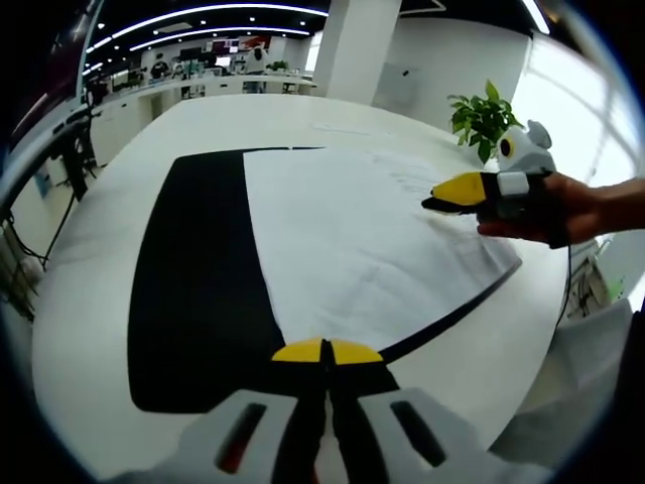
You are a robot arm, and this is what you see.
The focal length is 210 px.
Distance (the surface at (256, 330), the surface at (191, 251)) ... 0.09 m.
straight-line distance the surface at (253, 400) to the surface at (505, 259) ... 0.31 m.
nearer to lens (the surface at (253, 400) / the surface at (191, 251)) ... The surface at (253, 400).
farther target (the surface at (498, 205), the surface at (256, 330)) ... The surface at (498, 205).
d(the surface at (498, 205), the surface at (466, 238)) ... 0.09 m.
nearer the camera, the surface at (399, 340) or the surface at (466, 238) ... The surface at (399, 340).
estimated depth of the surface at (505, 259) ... 0.21 m.
